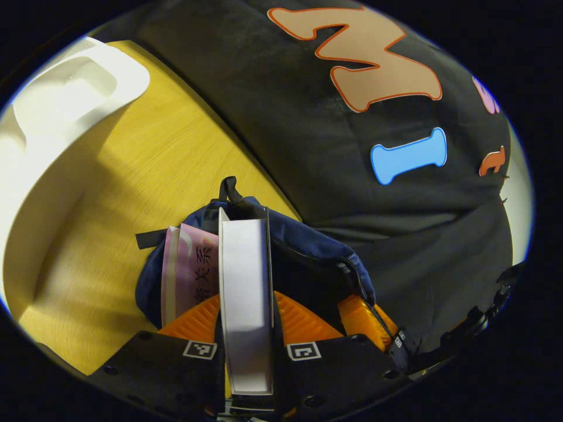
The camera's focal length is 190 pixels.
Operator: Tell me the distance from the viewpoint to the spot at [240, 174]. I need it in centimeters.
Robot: 48.6 centimeters.
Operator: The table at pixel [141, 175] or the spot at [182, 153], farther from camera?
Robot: The spot at [182, 153].
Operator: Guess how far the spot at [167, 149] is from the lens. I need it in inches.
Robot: 11.6 inches.
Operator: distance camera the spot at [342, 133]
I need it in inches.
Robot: 16.5 inches.
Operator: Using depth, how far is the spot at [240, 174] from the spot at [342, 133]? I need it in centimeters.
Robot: 29.5 centimeters.
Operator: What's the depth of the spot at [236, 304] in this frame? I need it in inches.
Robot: 4.1 inches.
